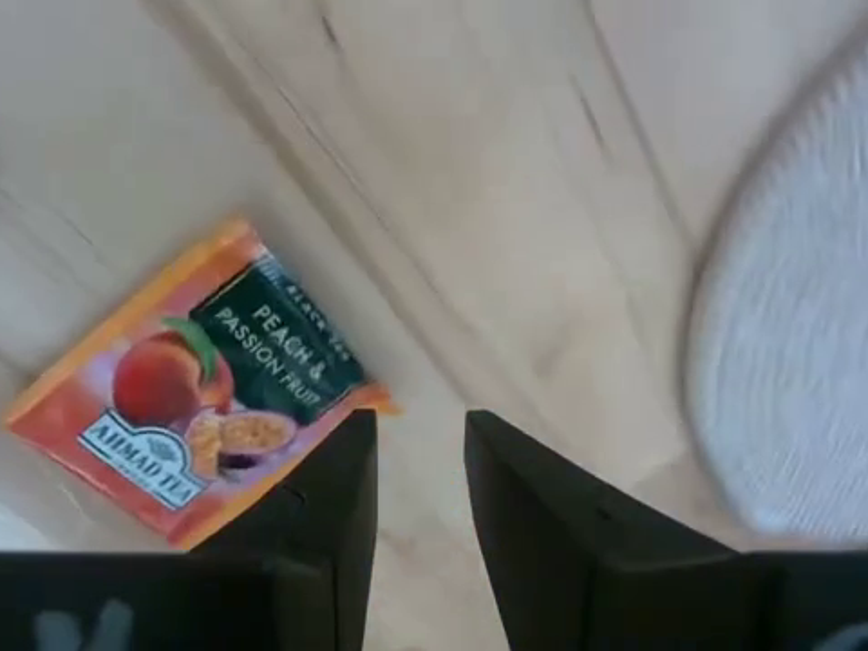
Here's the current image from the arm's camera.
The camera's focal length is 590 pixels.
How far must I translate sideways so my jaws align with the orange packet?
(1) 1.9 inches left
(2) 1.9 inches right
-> 1
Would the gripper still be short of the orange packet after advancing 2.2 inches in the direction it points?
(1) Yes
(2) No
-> 2
